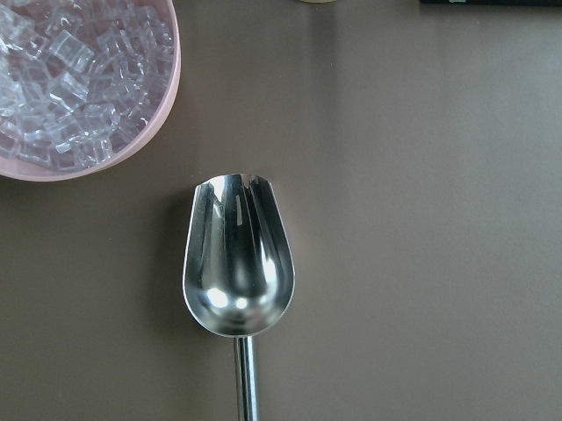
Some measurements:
**Question:** How far is the point at (396, 365) from where the picture was taken? Report lengths in centimetres. Reply in plain English.
**Answer:** 39.4 centimetres from the camera.

**Question:** What's the depth of the point at (31, 36) in this frame? Report lengths in centimetres. Reply in plain English.
**Answer:** The point at (31, 36) sits about 33.9 centimetres away.

**Question:** The point at (484, 64): less than 70 centimetres from camera?
**Answer:** yes

**Question:** Figure out the depth difference between the point at (480, 367) and the closer point at (4, 170)
Report lengths in centimetres. Reply in plain English.
**Answer:** The point at (480, 367) sits 9.4 centimetres further back.

**Question:** Say the depth of the point at (236, 190). Report lengths in centimetres. Reply in plain English.
**Answer:** Estimated at 38.6 centimetres.

**Question:** How far away does the point at (20, 78) sit from the point where this was shot? Report lengths in centimetres. Reply in plain English.
**Answer:** 33.1 centimetres or so.

**Question:** Based on this photo, what's the distance between the point at (480, 367) and the point at (396, 365)? Report lengths in centimetres. Reply in plain English.
**Answer:** Looks like 8.3 centimetres.

